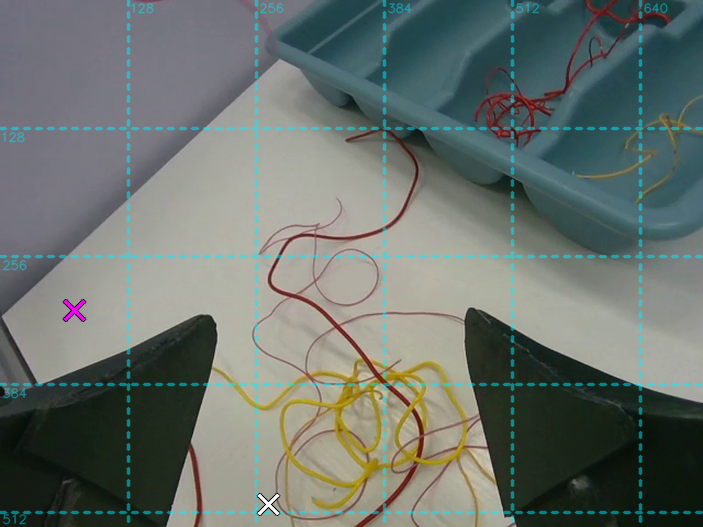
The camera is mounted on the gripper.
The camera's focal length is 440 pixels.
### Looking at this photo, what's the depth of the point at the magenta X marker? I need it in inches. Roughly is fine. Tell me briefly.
20 inches, roughly.

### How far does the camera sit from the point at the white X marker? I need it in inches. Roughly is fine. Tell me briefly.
It's 12 inches away.

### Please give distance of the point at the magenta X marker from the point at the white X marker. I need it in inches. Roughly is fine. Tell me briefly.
14 inches or so.

